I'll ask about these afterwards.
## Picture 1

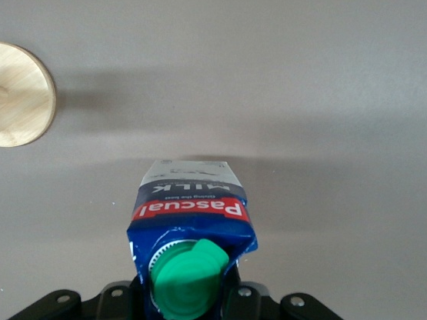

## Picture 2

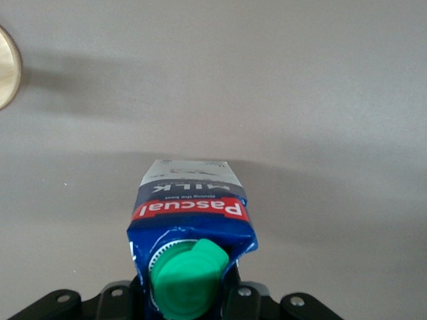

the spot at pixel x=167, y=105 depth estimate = 39.2 centimeters
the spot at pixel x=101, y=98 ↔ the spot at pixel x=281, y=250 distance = 32.5 centimeters
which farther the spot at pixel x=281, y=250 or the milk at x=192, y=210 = the spot at pixel x=281, y=250
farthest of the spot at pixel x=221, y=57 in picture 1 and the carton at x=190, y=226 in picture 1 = the spot at pixel x=221, y=57 in picture 1
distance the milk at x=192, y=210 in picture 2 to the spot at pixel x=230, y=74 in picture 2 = 28.0 centimeters
